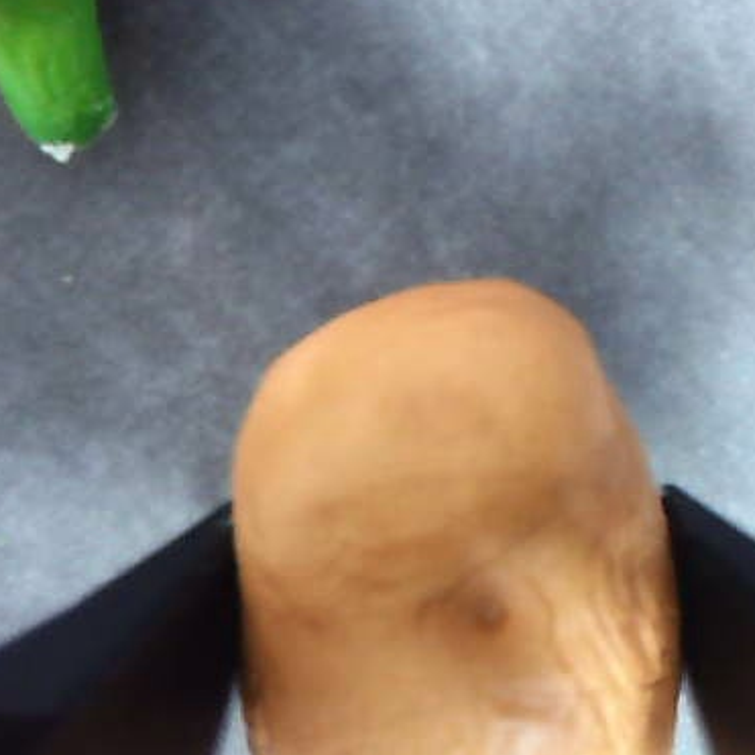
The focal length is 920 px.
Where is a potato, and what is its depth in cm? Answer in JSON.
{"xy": [454, 550], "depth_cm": 9.3}
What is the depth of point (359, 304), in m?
0.144
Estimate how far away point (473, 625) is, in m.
0.093
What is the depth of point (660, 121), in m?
0.143
